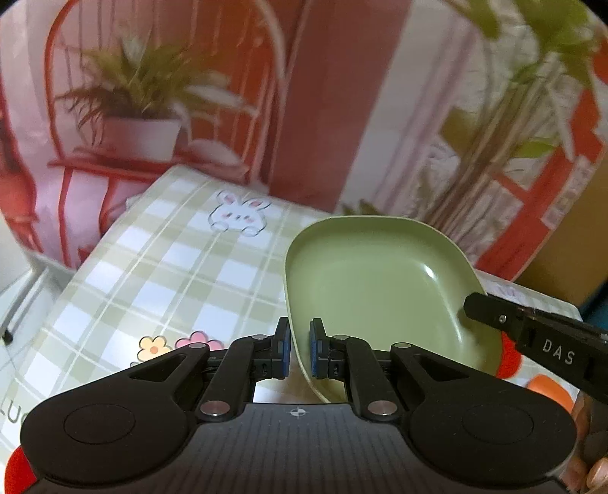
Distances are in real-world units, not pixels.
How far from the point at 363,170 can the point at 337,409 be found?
358 millimetres

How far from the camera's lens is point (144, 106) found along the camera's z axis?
312 millimetres

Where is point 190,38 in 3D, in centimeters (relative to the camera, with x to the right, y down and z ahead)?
(-13.3, -25.3, 24.6)

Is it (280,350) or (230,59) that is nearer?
(280,350)

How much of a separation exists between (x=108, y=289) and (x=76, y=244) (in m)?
0.334

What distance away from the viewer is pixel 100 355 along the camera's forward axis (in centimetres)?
19.2

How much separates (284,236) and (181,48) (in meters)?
0.275

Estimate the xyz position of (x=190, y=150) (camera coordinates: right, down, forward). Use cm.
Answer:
(-16.0, -14.4, 36.7)

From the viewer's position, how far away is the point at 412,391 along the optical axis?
0.221 ft

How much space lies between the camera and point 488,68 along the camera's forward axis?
223 mm

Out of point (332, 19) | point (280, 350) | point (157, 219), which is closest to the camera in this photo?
point (280, 350)

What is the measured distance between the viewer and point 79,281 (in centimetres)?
22.9

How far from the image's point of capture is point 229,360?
80 millimetres

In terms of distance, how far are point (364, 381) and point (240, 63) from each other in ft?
1.103

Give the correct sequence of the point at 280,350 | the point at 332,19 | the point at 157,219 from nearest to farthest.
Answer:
the point at 280,350 < the point at 332,19 < the point at 157,219

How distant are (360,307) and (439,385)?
0.119 meters

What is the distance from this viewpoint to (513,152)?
29.6 cm

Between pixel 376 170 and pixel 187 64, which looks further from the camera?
pixel 376 170

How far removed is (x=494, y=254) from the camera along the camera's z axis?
418 mm

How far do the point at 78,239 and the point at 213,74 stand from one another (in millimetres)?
414

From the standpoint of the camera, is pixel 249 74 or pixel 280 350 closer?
pixel 280 350

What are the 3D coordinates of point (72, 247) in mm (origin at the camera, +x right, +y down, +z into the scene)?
(-474, -8, 442)

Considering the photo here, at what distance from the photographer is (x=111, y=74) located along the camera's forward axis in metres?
0.262
